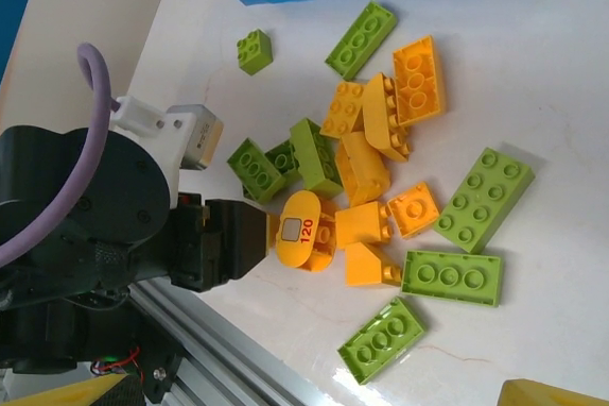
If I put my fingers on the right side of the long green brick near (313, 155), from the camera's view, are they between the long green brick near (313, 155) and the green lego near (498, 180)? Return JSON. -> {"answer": "yes"}
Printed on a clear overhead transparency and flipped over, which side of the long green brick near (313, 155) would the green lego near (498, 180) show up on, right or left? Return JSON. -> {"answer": "left"}
